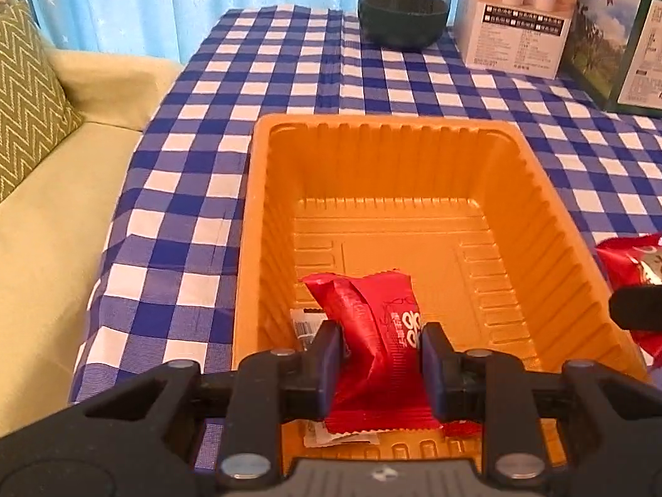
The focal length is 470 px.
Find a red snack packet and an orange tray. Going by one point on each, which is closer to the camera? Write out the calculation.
Red snack packet: pixel (380, 383), depth: about 14.1 cm
Orange tray: pixel (446, 202), depth: about 39.7 cm
Comparison: 14.1 < 39.7
Closer: red snack packet
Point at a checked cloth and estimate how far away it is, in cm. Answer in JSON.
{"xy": [624, 173], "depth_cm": 46.1}
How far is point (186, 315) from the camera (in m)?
0.287
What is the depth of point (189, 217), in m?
0.347
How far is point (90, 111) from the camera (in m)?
0.976
